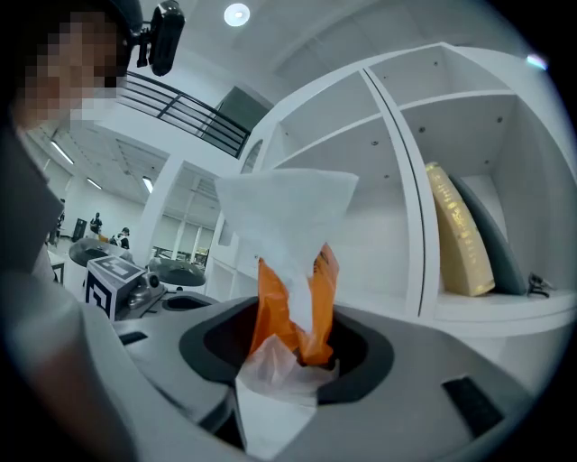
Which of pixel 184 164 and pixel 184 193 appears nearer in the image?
pixel 184 164

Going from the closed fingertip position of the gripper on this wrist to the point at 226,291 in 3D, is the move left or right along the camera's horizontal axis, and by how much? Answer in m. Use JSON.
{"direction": "left", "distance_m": 0.273}

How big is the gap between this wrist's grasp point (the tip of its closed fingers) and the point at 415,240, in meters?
0.149

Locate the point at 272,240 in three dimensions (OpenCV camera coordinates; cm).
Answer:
(-1.0, 0.6, 7.8)

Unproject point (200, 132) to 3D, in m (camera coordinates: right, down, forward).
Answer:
(-1.564, -1.725, 1.845)

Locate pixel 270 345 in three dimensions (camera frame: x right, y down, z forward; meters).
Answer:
(-0.011, 0.068, 0.066)

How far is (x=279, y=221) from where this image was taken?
7.7 cm

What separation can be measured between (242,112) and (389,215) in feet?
11.173

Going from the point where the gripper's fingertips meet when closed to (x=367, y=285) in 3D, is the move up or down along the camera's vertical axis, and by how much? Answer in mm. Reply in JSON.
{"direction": "down", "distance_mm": 98}

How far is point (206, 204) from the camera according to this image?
319.0 centimetres

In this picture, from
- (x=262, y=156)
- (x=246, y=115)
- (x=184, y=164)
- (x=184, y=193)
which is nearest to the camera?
(x=262, y=156)

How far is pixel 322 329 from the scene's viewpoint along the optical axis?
2.54 inches

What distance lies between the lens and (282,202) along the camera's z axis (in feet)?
0.248

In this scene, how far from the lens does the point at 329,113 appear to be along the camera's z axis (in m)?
0.423

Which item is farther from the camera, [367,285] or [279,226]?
[367,285]

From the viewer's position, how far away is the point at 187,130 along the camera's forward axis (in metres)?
1.698

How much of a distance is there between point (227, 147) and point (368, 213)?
2618 millimetres

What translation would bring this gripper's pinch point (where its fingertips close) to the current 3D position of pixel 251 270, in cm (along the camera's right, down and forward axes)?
(-9.8, 5.6, 25.1)

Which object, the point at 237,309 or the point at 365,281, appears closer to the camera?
the point at 237,309

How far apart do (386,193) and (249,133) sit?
2691mm

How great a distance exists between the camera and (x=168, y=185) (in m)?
1.352

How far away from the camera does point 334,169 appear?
347mm

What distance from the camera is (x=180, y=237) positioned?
4.539m

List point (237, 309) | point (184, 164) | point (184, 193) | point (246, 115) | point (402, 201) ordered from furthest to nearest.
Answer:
point (184, 193) > point (246, 115) > point (184, 164) > point (402, 201) > point (237, 309)

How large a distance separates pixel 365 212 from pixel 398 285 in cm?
22.8

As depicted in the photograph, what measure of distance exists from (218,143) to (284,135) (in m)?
2.293

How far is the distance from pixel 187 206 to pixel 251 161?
13.053 ft
